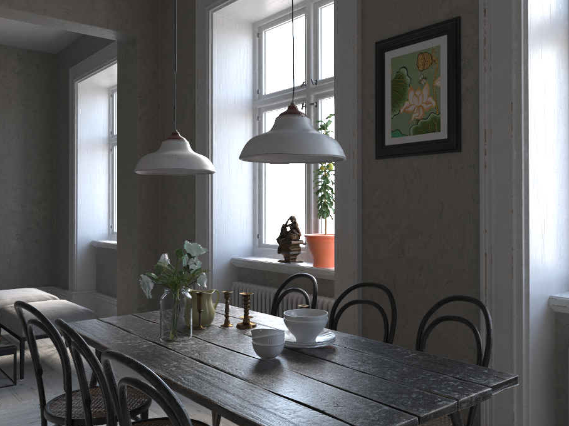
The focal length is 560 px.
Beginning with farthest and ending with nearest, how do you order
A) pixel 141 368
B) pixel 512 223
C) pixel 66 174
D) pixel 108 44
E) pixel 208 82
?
1. pixel 66 174
2. pixel 108 44
3. pixel 208 82
4. pixel 512 223
5. pixel 141 368

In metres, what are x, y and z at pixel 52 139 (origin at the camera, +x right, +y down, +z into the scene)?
(-2.99, -0.96, 7.31)

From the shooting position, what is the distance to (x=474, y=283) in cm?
244

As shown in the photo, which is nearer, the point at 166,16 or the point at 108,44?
the point at 166,16

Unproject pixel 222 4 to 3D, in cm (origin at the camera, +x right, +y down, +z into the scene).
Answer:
(-45, -153, 406)

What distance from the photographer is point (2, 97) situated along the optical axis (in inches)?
274

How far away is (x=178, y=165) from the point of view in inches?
98.2

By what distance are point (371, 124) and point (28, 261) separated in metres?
5.70

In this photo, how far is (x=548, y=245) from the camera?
233cm

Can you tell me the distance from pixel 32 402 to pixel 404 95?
122 inches

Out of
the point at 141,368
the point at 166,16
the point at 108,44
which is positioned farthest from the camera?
the point at 108,44

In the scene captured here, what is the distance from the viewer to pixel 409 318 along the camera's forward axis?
107 inches

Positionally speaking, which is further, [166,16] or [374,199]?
[166,16]

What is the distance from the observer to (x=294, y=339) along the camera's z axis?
225 centimetres

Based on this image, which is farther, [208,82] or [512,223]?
[208,82]

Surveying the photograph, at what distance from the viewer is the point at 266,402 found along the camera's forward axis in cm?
159

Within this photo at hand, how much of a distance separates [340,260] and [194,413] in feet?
4.55

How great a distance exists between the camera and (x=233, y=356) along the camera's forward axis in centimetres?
210

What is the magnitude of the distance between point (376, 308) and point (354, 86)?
1.19m

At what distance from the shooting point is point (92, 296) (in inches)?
266

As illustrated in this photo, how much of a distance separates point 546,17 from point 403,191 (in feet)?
3.28

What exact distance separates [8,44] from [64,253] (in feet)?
8.70

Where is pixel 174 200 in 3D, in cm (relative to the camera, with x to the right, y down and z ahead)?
(-92, -11, 471)
